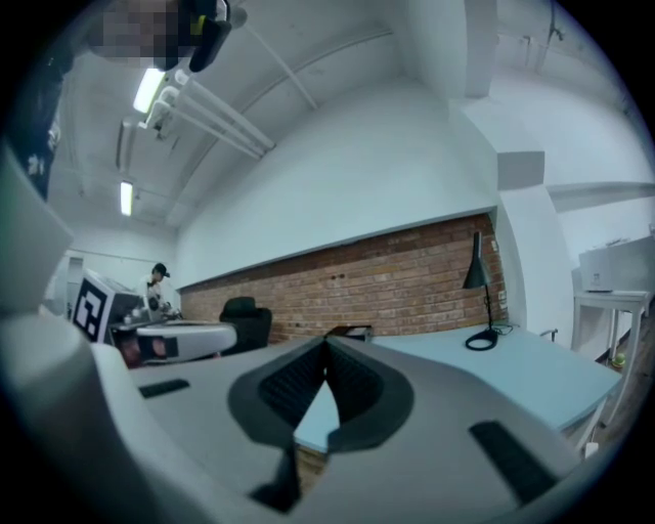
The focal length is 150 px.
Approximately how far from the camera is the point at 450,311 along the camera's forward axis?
73.7 centimetres

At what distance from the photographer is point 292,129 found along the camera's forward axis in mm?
1338

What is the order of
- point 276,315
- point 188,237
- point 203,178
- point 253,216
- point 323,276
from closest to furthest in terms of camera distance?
point 323,276 < point 276,315 < point 253,216 < point 203,178 < point 188,237

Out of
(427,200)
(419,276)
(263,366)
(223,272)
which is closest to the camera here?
(263,366)

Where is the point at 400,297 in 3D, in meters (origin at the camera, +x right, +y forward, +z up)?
(0.431, 0.880, -0.219)

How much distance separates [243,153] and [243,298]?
194.3cm

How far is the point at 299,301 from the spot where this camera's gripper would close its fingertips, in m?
1.152

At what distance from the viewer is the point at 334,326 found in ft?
3.430

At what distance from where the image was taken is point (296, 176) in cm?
119.9

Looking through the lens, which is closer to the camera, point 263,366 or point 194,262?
point 263,366

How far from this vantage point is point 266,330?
109.0 centimetres

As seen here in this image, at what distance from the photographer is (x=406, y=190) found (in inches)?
31.60

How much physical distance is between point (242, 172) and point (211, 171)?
0.758 meters

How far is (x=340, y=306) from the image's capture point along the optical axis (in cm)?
104.5

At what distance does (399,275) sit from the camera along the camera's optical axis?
2.946 feet

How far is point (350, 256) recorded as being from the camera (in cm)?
105.3

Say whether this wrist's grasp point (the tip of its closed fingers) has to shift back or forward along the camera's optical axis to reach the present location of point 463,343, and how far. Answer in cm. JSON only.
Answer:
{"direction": "forward", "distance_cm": 42.2}

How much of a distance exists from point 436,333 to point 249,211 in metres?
1.869

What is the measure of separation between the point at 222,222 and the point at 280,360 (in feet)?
7.176

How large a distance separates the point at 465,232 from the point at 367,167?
29.37 inches

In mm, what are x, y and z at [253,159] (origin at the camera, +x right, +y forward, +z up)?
(-953, 1580, 1269)

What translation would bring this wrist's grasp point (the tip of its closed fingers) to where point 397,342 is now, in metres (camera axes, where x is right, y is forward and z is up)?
(0.380, 0.648, -0.395)

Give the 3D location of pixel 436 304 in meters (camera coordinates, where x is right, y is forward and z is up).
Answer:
(0.623, 0.781, -0.252)

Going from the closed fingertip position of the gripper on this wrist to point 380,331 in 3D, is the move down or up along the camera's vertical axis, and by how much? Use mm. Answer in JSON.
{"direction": "down", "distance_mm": 391}

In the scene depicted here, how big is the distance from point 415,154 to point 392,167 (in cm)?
17.9

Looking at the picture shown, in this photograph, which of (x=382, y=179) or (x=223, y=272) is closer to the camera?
(x=382, y=179)

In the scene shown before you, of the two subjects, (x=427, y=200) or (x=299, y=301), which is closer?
(x=427, y=200)
